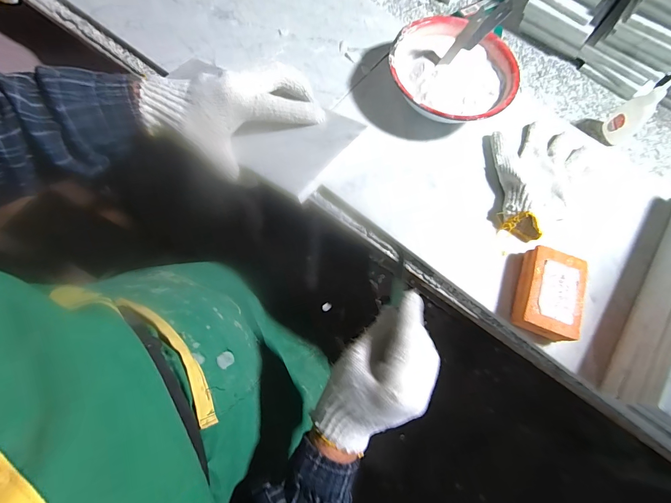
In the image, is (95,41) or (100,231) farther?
(100,231)

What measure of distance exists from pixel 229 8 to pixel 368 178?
344mm

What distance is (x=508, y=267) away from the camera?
0.40 meters

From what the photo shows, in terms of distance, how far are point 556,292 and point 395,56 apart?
1.126 ft

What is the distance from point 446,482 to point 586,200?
0.95 metres

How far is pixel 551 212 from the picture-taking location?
1.372 feet

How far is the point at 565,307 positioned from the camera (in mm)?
358

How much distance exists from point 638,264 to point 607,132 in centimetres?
19.5

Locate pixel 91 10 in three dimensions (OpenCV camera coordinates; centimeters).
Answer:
(-35.3, -34.8, 48.7)

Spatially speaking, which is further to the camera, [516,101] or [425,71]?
[516,101]

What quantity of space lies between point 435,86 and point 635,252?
32.5cm

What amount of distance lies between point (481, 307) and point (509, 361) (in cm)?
89.5

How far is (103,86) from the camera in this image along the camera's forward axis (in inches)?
11.49

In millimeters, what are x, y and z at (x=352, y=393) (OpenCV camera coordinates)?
(15, 119, 281)

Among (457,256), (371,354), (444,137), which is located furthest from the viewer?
(444,137)

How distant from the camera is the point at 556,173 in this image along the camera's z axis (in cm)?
43.1

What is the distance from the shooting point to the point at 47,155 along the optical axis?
0.28 metres

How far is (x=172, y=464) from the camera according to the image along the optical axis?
175 mm

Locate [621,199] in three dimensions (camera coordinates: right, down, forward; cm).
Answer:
(37.1, -6.8, 43.8)

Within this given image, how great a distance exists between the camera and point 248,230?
1.12 meters

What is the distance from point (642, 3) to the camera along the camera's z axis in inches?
17.86

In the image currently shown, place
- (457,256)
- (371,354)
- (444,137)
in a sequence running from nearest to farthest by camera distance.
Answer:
(371,354) < (457,256) < (444,137)

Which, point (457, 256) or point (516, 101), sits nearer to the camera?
point (457, 256)
